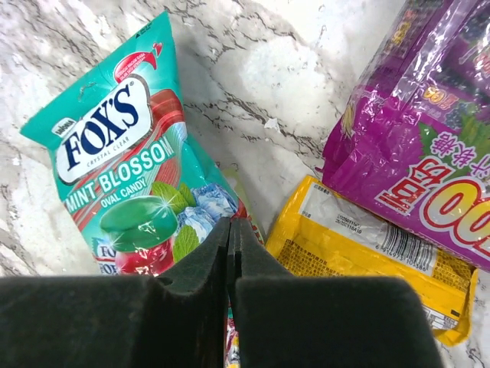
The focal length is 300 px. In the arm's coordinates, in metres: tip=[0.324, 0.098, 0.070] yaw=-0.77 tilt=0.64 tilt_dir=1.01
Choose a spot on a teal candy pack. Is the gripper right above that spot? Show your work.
Teal candy pack: at (142, 191)
Going straight down, the gripper lands at: (246, 193)
Gap right in the picture ≈ -0.054 m
Gap up in the picture ≈ 0.009 m
Picture right, in the arm's axes = (cos(yaw), sin(yaw)) = (cos(-0.77), sin(-0.77)) = (0.718, -0.696)
Picture up, in the arm's axes = (-sin(yaw), cos(yaw)) = (0.696, 0.718)
Move = gap right × picture right + gap up × picture up = -0.054 × (0.718, -0.696) + 0.009 × (0.696, 0.718) = (-0.033, 0.044) m
Goal = tip + move = (0.324, 0.098) + (-0.033, 0.044) = (0.291, 0.142) m
Distance to move = √((-0.033)² + 0.044²) = 0.055 m
Lined up (within 0.02 m)? 0.055 ≥ 0.02, so no
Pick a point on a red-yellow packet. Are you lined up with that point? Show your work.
Red-yellow packet: at (324, 235)
Going straight down, the gripper lands at: (246, 193)
Gap right in the picture ≈ 0.049 m
Gap up in the picture ≈ -0.021 m
Picture right, in the arm's axes = (cos(yaw), sin(yaw)) = (cos(-0.77), sin(-0.77)) = (0.718, -0.696)
Picture up, in the arm's axes = (-sin(yaw), cos(yaw)) = (0.696, 0.718)
Move = gap right × picture right + gap up × picture up = 0.049 × (0.718, -0.696) + (-0.021) × (0.696, 0.718) = (0.021, -0.049) m
Goal = tip + move = (0.324, 0.098) + (0.021, -0.049) = (0.345, 0.049) m
Distance to move = √(0.021² + (-0.049)²) = 0.053 m
Lined up (within 0.02 m)? 0.053 ≥ 0.02, so no
